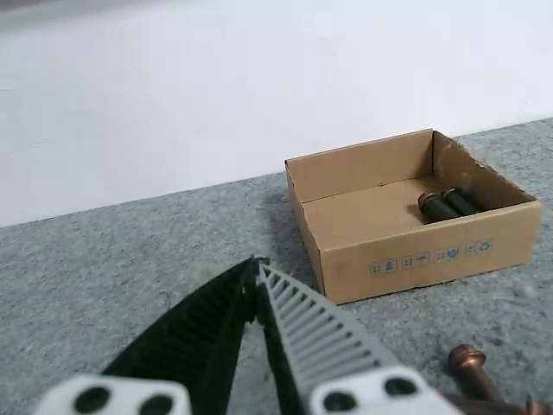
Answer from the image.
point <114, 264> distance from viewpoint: 37.3 cm
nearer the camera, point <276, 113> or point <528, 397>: point <528, 397>
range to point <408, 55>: 42.7 cm
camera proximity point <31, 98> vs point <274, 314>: point <274, 314>
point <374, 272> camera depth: 25.9 cm
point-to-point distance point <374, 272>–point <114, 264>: 24.7 cm
